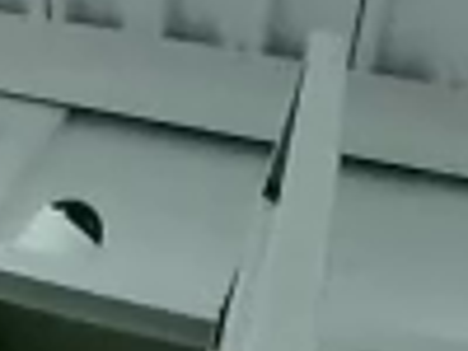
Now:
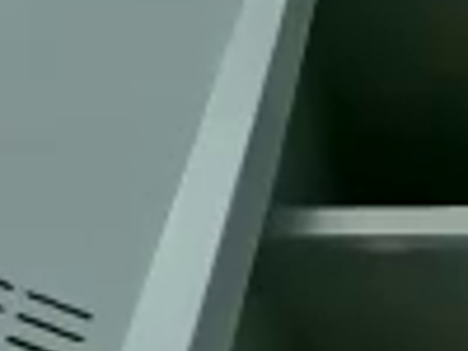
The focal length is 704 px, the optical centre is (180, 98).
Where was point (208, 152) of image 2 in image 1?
out of view
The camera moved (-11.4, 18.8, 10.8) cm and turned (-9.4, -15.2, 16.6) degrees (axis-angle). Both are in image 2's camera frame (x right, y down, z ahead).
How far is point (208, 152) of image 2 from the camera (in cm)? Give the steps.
In image 1: out of view, so can't triangulate
Depth ≈ 35.7 cm
